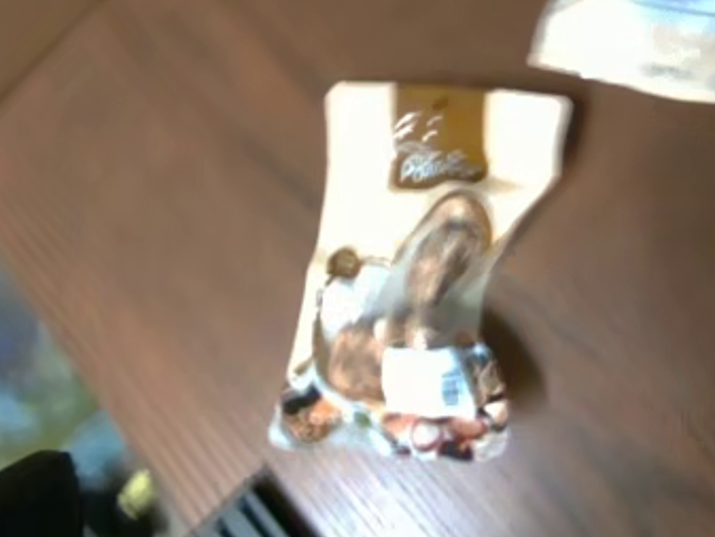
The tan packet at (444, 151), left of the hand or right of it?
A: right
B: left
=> A
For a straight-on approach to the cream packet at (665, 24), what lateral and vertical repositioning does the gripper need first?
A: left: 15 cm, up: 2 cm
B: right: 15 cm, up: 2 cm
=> B
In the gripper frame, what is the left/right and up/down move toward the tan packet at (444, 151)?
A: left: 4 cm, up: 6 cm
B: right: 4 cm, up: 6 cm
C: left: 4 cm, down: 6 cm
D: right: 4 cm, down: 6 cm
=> D
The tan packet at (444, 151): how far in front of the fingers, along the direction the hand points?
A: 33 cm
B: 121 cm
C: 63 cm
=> A
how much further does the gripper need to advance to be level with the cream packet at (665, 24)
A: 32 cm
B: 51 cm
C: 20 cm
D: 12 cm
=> A
